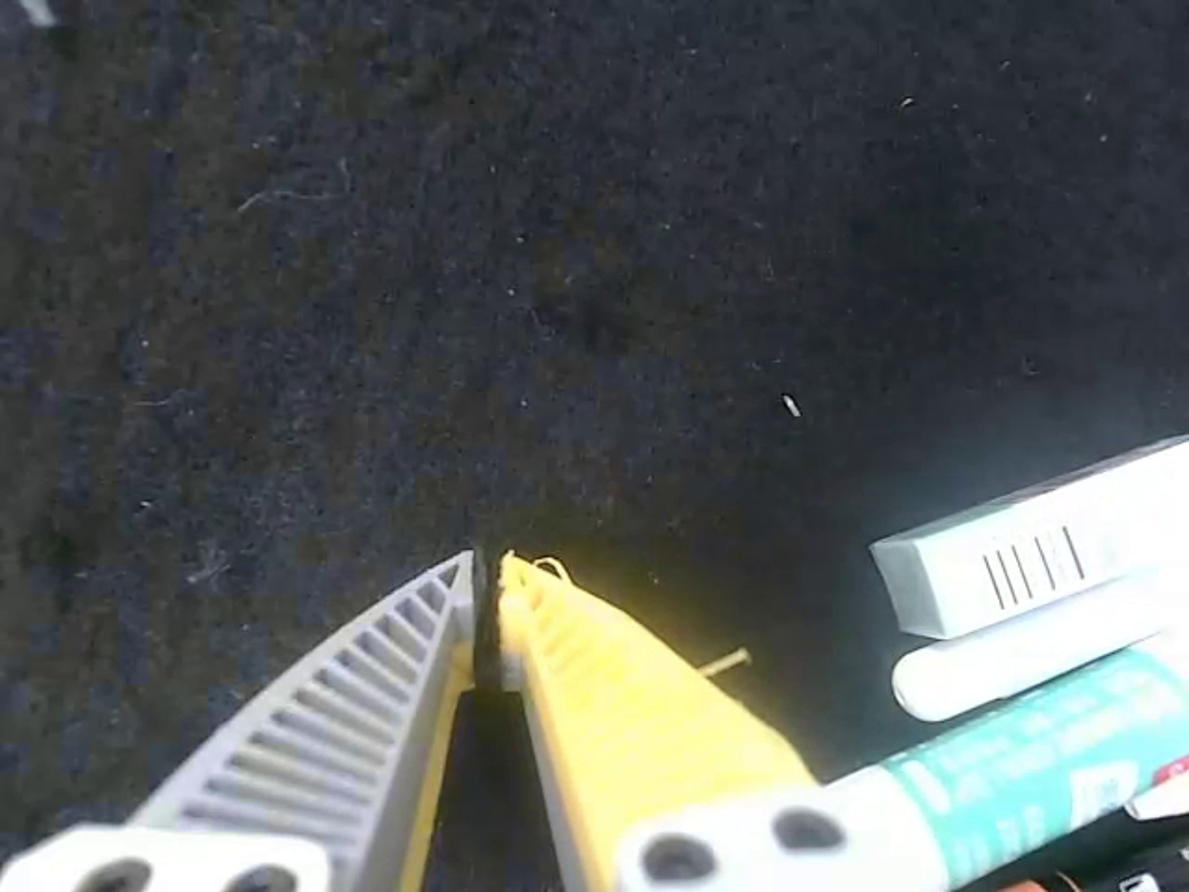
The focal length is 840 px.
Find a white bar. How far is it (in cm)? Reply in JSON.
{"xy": [1043, 547], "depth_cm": 14.7}
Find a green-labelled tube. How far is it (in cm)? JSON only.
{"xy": [1050, 781], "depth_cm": 13.9}
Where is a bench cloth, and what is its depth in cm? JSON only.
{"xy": [560, 244], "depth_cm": 15.8}
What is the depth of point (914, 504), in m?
0.158
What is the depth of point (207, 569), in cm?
14.9
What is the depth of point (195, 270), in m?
0.153
